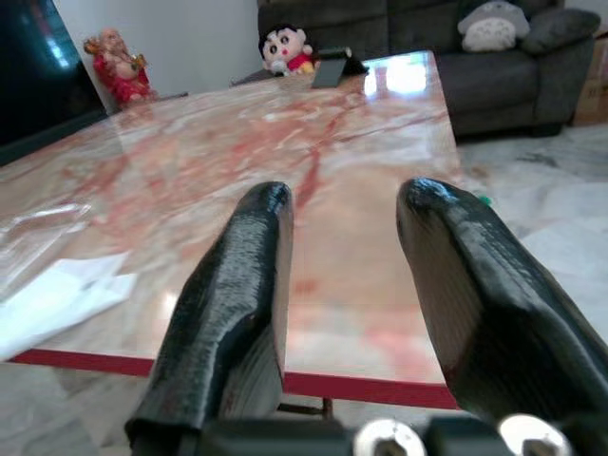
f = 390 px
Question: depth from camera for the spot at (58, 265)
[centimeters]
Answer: 35.2 cm

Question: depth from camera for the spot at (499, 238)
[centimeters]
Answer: 6.5 cm

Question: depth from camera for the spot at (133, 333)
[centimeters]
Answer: 25.4 cm

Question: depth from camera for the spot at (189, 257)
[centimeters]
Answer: 31.9 cm

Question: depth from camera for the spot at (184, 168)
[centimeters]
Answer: 52.2 cm

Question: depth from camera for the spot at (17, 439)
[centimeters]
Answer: 107.7 cm

